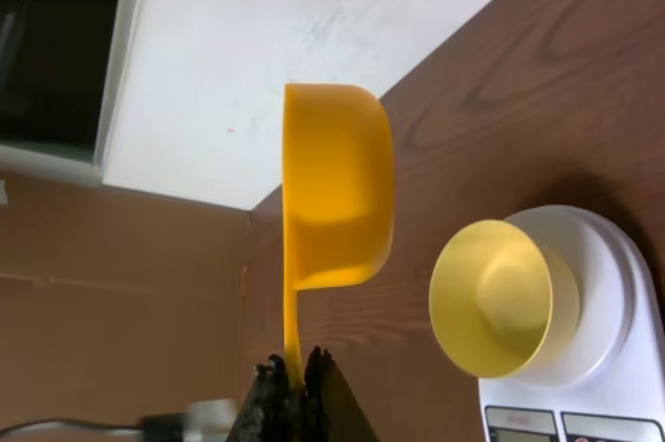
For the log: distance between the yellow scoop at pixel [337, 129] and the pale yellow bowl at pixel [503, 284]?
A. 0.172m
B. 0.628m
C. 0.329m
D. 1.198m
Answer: C
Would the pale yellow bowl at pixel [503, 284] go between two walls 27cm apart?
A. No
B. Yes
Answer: B
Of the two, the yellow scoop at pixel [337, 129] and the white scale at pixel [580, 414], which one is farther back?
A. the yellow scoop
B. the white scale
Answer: B
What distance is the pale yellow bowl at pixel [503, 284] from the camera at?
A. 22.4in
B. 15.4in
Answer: B
